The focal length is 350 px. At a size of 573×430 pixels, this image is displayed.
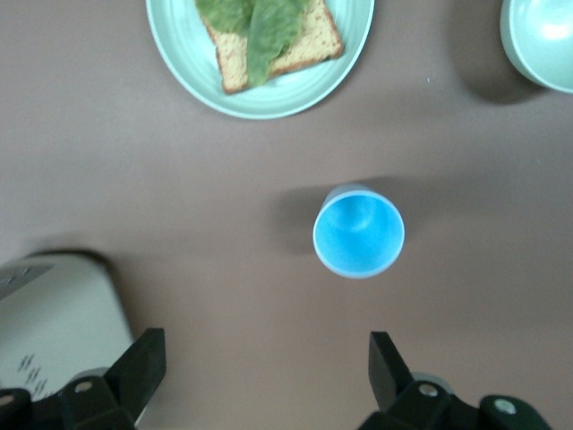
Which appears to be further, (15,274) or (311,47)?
(15,274)

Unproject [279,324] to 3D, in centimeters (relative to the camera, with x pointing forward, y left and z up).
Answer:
(42.6, 1.2, -13.0)

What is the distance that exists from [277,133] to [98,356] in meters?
0.302

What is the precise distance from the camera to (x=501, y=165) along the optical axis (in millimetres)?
349

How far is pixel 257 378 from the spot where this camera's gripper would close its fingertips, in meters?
0.326

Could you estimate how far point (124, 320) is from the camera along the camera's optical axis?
0.421 m

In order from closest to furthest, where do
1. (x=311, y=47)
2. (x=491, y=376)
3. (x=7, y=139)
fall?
(x=311, y=47)
(x=7, y=139)
(x=491, y=376)

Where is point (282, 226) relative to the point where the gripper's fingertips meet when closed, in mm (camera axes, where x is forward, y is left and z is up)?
(222, -3, 54)

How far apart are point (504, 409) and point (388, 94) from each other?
0.983ft

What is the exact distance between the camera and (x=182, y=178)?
0.378 m

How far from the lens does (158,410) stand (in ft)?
1.586

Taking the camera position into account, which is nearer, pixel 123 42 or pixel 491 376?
pixel 123 42

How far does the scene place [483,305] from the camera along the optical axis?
1.305 feet

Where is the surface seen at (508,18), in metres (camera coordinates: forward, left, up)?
(0.267, -0.170, 0.155)

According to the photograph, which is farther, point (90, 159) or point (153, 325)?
point (153, 325)

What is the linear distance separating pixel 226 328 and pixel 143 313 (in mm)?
106

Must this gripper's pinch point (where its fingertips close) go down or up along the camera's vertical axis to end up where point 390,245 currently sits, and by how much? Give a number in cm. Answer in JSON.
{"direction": "up", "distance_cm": 3.8}

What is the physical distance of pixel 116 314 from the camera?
1.337ft

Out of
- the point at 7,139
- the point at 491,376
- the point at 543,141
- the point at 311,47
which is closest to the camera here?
the point at 311,47

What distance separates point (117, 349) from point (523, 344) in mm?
477

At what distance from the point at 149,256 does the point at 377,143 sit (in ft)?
0.943

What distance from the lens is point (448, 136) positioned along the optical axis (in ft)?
1.129

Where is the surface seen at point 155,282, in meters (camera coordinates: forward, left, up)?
(0.420, 0.163, -0.077)

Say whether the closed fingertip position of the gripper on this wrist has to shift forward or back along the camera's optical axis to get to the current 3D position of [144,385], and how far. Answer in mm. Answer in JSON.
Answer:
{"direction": "back", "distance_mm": 34}

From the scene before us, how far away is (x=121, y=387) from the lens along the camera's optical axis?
115mm

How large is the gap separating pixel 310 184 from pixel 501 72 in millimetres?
209

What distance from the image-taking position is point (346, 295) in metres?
0.407
